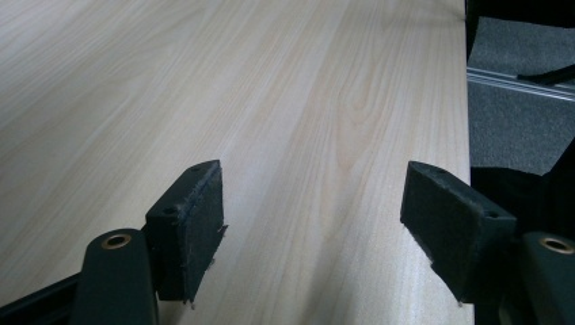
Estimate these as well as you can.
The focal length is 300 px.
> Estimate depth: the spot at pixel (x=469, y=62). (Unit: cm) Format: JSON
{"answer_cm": 130.6}
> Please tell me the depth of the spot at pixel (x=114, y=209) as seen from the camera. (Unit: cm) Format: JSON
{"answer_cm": 15.8}
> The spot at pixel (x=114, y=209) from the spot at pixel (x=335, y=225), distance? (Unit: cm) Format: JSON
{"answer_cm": 11.8}
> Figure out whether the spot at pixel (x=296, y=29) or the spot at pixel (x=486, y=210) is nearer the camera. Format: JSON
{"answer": "spot at pixel (x=486, y=210)"}
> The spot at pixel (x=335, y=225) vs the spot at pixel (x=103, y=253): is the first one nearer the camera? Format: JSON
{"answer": false}
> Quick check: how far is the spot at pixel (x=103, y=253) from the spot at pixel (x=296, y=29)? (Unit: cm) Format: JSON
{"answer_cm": 24.3}
